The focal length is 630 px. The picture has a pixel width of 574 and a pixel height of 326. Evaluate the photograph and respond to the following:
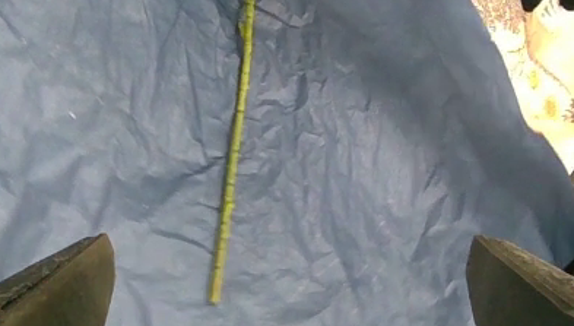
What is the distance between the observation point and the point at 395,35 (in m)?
0.519

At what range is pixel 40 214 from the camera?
33.7 cm

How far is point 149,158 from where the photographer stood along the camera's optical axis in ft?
1.233

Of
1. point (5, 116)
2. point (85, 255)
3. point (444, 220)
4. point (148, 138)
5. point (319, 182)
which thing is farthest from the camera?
point (444, 220)

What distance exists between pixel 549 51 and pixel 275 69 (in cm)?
36.2

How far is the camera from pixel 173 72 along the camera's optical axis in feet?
1.262

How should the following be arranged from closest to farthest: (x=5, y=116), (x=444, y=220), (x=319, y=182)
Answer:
(x=5, y=116) → (x=319, y=182) → (x=444, y=220)

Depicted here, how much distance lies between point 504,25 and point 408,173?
0.215 m

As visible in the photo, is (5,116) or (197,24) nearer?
(5,116)

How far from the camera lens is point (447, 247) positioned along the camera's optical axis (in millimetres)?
519

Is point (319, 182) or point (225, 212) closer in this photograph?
point (225, 212)

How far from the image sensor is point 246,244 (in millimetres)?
409

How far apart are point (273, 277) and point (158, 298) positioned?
8.2 centimetres

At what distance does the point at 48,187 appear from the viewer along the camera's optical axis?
34.0cm

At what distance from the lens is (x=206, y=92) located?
1.316ft

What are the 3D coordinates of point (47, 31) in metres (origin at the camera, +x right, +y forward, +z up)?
(-0.127, 0.336, 0.070)

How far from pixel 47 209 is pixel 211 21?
0.155m

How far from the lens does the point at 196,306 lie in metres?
0.384

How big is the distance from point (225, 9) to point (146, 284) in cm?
18.4

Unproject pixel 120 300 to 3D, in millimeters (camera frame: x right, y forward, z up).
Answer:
(-95, 357, -78)

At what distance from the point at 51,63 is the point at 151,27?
0.064m

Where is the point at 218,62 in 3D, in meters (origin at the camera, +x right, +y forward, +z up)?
(-0.044, 0.407, 0.065)

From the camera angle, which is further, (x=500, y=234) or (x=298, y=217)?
(x=500, y=234)
